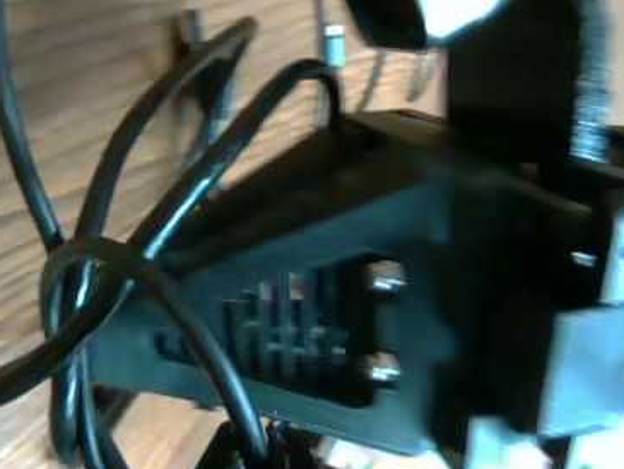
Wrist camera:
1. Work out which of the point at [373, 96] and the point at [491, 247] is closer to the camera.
The point at [491, 247]
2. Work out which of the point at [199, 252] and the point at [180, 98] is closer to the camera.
The point at [199, 252]
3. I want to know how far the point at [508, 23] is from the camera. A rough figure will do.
Roughly 5 inches
